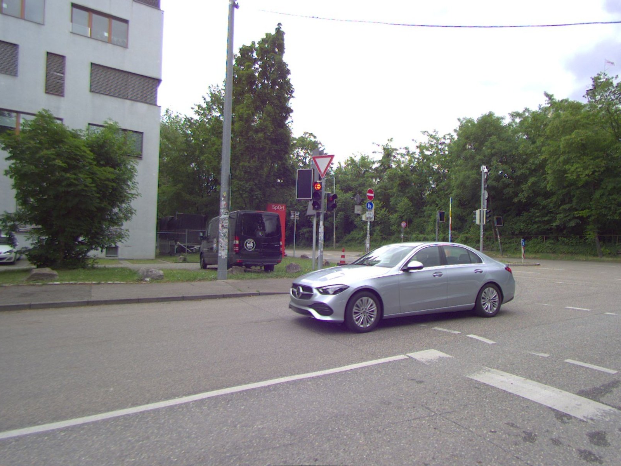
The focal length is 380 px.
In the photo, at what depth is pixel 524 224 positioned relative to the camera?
1304 inches

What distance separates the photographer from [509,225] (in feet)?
114

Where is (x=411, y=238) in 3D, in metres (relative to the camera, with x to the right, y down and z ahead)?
(11.63, 0.65, 43.93)

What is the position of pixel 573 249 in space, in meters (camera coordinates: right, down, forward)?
(20.34, 1.26, 29.49)

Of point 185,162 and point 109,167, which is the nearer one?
point 109,167

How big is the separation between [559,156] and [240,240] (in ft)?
79.1

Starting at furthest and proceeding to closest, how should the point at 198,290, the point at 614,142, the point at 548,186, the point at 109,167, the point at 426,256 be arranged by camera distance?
the point at 548,186, the point at 614,142, the point at 109,167, the point at 198,290, the point at 426,256

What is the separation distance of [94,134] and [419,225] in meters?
38.6

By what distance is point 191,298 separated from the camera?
9317 millimetres

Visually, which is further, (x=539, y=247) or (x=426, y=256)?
(x=539, y=247)

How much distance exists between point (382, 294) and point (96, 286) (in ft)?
24.4

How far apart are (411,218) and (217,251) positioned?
1508 inches

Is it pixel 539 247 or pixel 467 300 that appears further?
pixel 539 247

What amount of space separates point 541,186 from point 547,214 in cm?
291

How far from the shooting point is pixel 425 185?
47421 mm

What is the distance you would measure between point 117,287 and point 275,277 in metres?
4.97

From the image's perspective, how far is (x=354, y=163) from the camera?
191ft

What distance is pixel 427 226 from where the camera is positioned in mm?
44493

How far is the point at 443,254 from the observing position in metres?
7.66

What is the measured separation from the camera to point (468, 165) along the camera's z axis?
114 feet

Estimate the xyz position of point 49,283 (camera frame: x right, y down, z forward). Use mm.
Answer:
(-6747, 1248, 9917)

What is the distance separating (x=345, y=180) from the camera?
56802 mm

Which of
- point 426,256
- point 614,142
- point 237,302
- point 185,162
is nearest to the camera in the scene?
point 426,256
